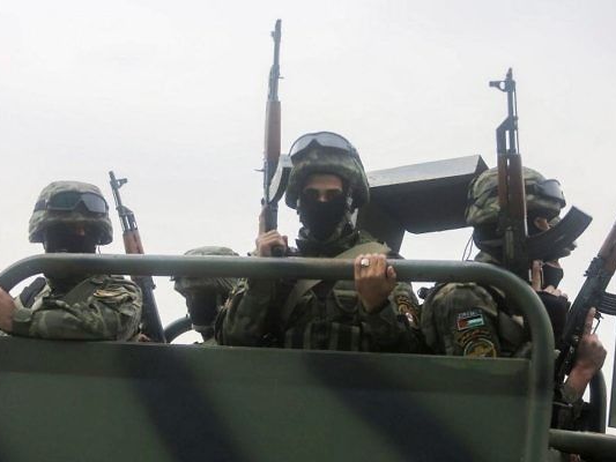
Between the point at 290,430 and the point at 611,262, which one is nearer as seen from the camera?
the point at 290,430

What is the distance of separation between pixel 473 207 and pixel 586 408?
1000 mm

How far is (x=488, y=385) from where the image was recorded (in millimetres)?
2702

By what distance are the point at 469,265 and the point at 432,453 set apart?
1.67 ft

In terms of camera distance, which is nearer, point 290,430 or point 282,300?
point 290,430

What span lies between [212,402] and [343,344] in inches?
30.0

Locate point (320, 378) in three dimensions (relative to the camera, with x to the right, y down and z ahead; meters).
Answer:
(0.03, 0.40, 2.79)

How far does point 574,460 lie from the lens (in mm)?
3865

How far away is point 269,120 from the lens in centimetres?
496

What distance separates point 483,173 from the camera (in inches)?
163

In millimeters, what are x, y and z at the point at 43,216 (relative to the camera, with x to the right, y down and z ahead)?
(-1210, -66, 4704)

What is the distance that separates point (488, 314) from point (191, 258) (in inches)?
43.6

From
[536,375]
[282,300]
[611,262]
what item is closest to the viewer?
[536,375]

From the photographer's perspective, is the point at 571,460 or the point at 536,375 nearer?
the point at 536,375

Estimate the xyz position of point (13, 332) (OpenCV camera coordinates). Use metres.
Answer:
(-0.88, 0.30, 3.08)

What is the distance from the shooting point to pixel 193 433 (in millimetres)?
2824

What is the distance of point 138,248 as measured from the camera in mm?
6566

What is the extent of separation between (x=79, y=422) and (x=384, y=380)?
86 centimetres

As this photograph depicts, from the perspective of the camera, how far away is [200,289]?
5.76 meters

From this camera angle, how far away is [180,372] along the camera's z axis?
2875 mm

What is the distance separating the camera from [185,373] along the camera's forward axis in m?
2.87

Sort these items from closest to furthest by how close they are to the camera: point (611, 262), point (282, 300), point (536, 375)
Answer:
1. point (536, 375)
2. point (282, 300)
3. point (611, 262)

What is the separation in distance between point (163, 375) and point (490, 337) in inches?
43.8
